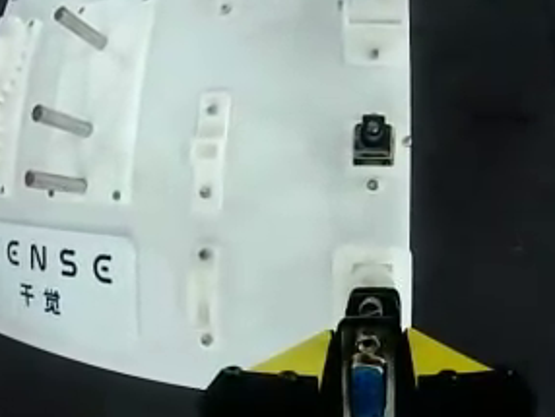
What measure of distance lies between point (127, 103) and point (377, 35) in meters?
0.13

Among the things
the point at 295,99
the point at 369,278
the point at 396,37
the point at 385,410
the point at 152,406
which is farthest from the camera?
the point at 152,406

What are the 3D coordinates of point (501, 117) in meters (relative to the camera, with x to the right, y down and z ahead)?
(0.108, -0.045, 0.176)

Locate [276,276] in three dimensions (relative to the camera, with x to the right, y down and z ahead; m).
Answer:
(-0.001, 0.031, 0.189)

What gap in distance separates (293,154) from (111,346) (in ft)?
0.48

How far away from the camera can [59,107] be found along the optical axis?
0.22 meters

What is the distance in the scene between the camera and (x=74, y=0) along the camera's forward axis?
0.23 meters

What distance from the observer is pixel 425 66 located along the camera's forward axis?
7.29 inches

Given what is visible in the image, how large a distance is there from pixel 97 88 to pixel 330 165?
0.14m

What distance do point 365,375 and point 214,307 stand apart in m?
0.11

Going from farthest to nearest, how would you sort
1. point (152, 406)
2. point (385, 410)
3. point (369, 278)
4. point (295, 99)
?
point (152, 406)
point (295, 99)
point (369, 278)
point (385, 410)

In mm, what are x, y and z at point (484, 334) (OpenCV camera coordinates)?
(97, 64, 176)

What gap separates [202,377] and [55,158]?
0.14 m

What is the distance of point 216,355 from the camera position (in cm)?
19.6

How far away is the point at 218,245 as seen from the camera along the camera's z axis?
196 millimetres

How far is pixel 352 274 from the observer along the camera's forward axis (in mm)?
153

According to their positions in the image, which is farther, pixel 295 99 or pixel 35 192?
pixel 35 192

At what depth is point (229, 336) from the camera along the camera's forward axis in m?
0.19

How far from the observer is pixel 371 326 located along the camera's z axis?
0.10m

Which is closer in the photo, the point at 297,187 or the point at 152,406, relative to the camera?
the point at 297,187

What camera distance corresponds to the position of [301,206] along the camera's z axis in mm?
187

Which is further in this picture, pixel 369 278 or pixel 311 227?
pixel 311 227

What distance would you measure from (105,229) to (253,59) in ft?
0.39
